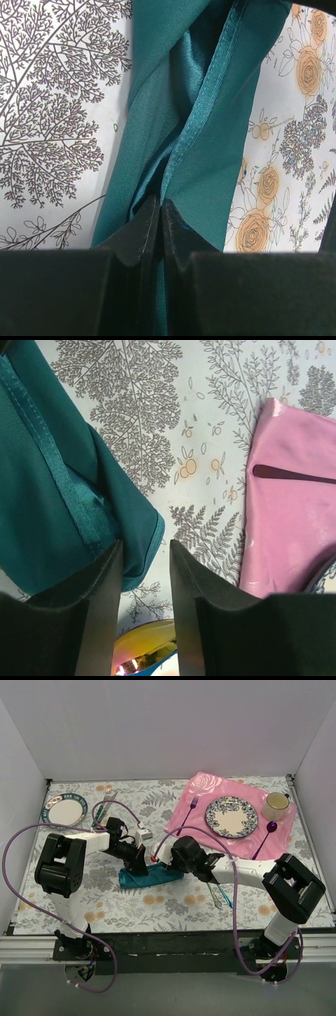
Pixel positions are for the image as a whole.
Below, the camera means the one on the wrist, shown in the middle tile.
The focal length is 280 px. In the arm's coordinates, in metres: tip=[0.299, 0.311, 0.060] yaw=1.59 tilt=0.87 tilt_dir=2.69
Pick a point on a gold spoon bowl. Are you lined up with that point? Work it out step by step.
Gold spoon bowl: pixel (145, 648)
Going straight down, the gripper lands at: (144, 545)
Error right in the image ≈ 0.013 m
Error up in the image ≈ -0.080 m
Image right, in the arm's axes = (cos(yaw), sin(yaw)) = (cos(1.59), sin(1.59)) = (-0.019, 1.000)
Image up, in the arm's axes = (-sin(yaw), cos(yaw)) = (-1.000, -0.019)
Move = error right * image right + error up * image up = 0.013 * (-0.019, 1.000) + (-0.080) * (-1.000, -0.019) = (0.080, 0.015) m
Target = tip + move = (0.299, 0.311) + (0.080, 0.015) = (0.379, 0.326) m
Distance to move = sqrt(0.080^2 + 0.015^2) = 0.081 m
Lined up (within 0.02 m)? 0.081 >= 0.02, so no
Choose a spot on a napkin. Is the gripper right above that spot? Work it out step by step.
Napkin: pixel (29, 480)
Going straight down, the gripper lands at: (144, 545)
Error right in the image ≈ -0.055 m
Error up in the image ≈ 0.035 m
Image right, in the arm's axes = (cos(yaw), sin(yaw)) = (cos(1.59), sin(1.59)) = (-0.019, 1.000)
Image up, in the arm's axes = (-sin(yaw), cos(yaw)) = (-1.000, -0.019)
Move = error right * image right + error up * image up = -0.055 * (-0.019, 1.000) + 0.035 * (-1.000, -0.019) = (-0.034, -0.056) m
Target = tip + move = (0.299, 0.311) + (-0.034, -0.056) = (0.265, 0.255) m
Distance to move = sqrt((-0.034)^2 + (-0.056)^2) = 0.066 m
Lined up (within 0.02 m)? 0.066 >= 0.02, so no
